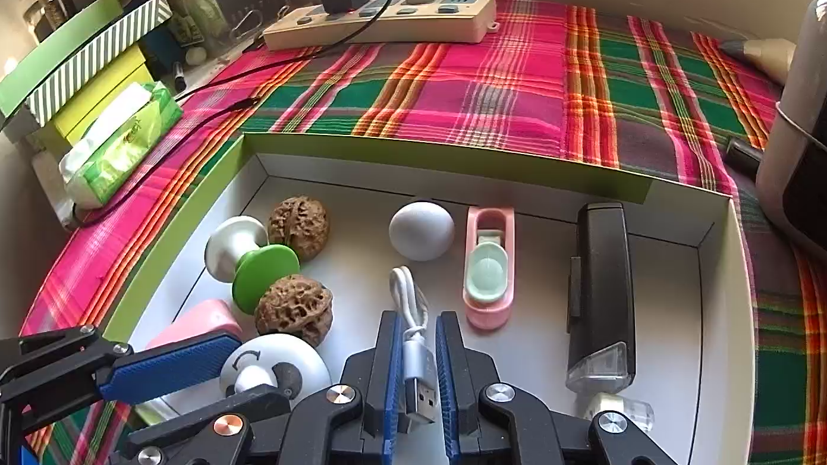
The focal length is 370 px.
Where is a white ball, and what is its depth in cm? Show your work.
Pixel: (422, 227)
Endpoints: (389, 231), (453, 231)
Size in the image = 453 - 389 = 64 px
True size ≈ 2.5 cm
Depth = focal length · true size / size in the image = 370 · 2.5 / 64 = 14.5 cm
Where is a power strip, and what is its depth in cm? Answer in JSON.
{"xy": [458, 18], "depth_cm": 26.6}
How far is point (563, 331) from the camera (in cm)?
12.4
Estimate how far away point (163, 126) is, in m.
0.28
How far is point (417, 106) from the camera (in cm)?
22.8
